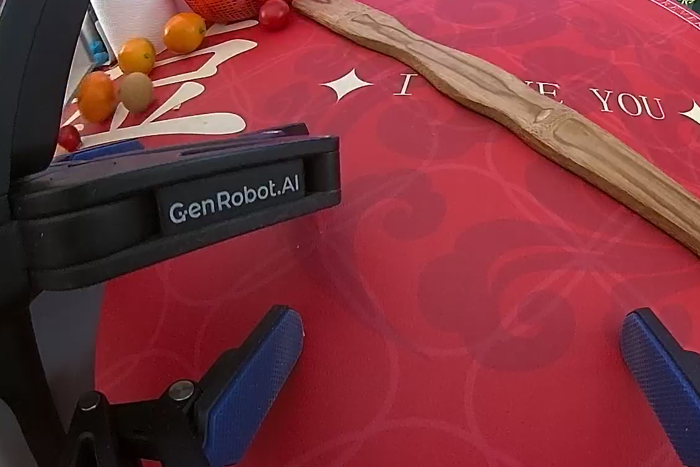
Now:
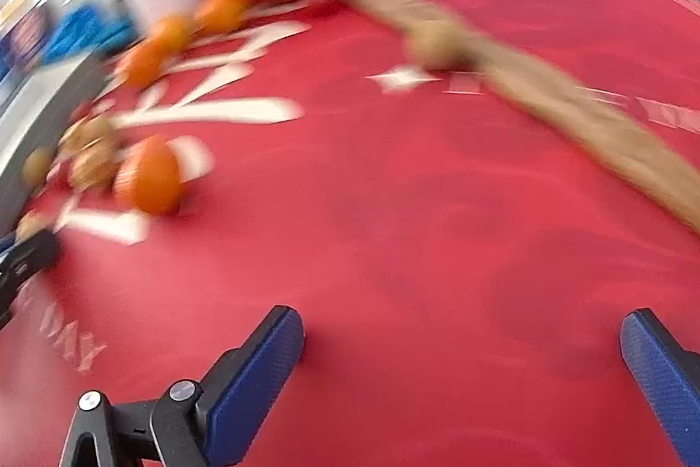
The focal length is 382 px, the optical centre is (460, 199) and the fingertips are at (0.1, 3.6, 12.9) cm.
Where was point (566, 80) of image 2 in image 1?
[508, 75]
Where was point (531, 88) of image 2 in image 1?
[474, 85]
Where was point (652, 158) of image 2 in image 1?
[594, 145]
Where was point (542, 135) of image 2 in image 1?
[484, 130]
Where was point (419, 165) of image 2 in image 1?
[363, 167]
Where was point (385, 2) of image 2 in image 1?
[337, 11]
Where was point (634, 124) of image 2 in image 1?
[576, 112]
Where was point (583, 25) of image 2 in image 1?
[532, 21]
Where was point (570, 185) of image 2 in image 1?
[506, 176]
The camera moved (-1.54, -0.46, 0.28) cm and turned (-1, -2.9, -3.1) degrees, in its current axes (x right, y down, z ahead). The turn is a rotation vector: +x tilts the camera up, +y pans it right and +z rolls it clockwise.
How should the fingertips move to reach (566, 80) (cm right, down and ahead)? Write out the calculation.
Same point in image 1: (508, 75)
Lens distortion: too large to triangulate
Estimated depth ≈ 17.4 cm
Right of the camera ≈ 5.2 cm
Down from the camera ≈ -5.8 cm
Offset = (right, down, depth) − fingertips = (5.2, -5.8, 17.4) − (0.1, 3.6, 12.9) = (5.1, -9.4, 4.5) cm
Between the fingers? no
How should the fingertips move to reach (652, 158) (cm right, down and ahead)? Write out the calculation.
Same point in image 1: (594, 145)
Lens distortion: too large to triangulate
Estimated depth ≈ 14.6 cm
Right of the camera ≈ 8.1 cm
Down from the camera ≈ -1.7 cm
Offset = (right, down, depth) − fingertips = (8.1, -1.7, 14.6) − (0.1, 3.6, 12.9) = (8.0, -5.3, 1.7) cm
Between the fingers? no
